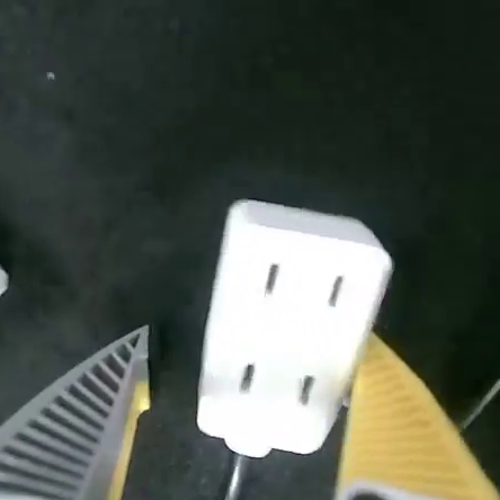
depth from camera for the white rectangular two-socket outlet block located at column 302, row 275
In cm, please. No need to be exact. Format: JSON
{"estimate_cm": 9}
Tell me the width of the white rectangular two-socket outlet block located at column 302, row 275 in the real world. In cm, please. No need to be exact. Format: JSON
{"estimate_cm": 3}
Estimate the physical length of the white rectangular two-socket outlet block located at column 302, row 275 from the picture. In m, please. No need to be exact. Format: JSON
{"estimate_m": 0.05}
